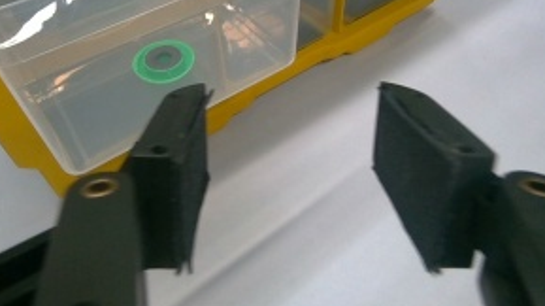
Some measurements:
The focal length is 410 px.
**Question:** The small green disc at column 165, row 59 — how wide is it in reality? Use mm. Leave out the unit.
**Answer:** 24

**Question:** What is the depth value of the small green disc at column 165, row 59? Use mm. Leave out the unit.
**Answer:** 154

